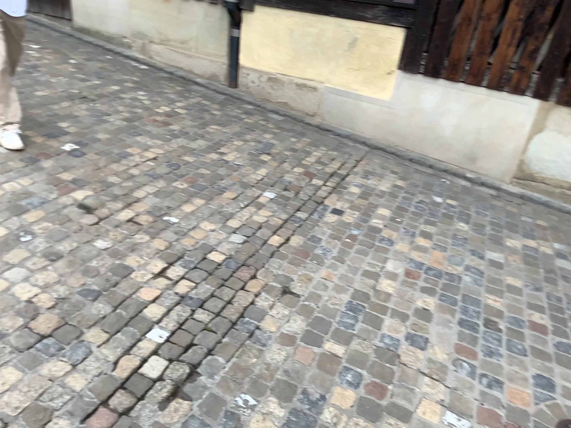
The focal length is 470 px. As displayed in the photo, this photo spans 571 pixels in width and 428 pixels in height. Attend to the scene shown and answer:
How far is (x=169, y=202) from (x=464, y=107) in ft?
8.51

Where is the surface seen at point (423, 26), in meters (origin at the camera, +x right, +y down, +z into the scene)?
(1.18, -1.54, 3.89)

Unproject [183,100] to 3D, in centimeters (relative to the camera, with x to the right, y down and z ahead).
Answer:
(-94, -110, 454)

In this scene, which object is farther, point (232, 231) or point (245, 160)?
point (245, 160)

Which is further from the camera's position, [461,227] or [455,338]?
[461,227]

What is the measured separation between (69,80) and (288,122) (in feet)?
6.84

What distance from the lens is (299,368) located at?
1840 millimetres

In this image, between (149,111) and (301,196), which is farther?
(149,111)

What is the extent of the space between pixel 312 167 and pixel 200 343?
6.76 feet

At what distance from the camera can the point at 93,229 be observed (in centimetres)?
238

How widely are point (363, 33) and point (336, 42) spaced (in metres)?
0.26

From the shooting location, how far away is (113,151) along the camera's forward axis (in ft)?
10.6

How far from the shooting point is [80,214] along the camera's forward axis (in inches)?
97.4

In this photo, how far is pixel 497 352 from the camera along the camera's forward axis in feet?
6.86

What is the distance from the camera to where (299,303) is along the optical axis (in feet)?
7.19

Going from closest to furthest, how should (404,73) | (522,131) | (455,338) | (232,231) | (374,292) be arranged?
(455,338) → (374,292) → (232,231) → (522,131) → (404,73)

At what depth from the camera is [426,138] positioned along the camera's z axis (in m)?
4.16

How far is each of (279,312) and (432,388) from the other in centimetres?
70

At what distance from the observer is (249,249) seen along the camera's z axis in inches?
98.6

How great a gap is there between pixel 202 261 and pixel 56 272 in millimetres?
657

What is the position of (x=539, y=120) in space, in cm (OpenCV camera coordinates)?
(202, -73, 369)

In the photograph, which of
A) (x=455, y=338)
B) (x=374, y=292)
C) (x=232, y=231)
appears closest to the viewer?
(x=455, y=338)

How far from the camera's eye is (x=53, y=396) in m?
1.53
